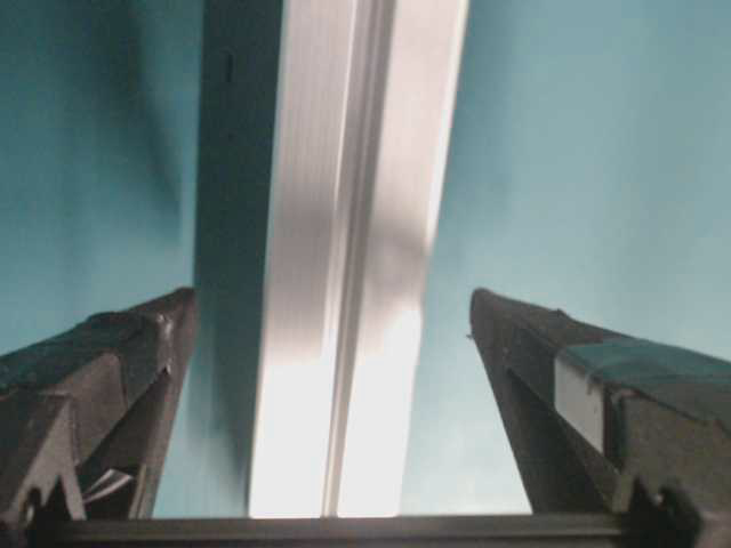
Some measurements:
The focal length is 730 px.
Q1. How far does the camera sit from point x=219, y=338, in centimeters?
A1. 19.8 centimeters

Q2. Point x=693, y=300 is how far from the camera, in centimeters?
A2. 20.8 centimeters

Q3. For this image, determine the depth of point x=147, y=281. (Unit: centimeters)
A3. 19.7 centimeters

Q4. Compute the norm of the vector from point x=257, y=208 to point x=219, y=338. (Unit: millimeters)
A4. 38 millimeters

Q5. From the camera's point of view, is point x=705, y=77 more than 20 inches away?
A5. no

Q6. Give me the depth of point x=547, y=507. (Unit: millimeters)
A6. 131 millimeters

